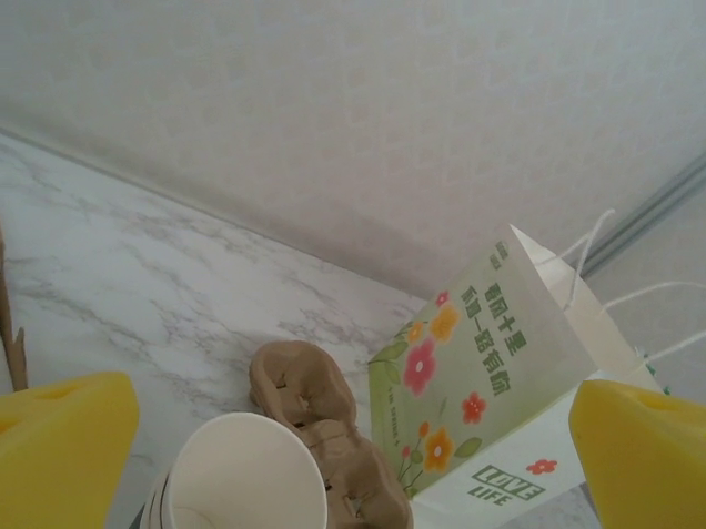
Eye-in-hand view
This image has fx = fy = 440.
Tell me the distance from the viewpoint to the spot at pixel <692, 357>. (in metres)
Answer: Somewhere near 0.716 m.
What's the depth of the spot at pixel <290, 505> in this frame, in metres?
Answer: It's roughly 0.256 m from the lens.
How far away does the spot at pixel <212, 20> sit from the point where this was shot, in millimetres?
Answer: Estimated at 466 mm.
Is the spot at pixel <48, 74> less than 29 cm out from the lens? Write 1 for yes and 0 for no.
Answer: 0
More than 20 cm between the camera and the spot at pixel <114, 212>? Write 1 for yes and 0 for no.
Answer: 1
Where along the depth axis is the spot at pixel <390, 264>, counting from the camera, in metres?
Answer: Roughly 0.792 m from the viewpoint.
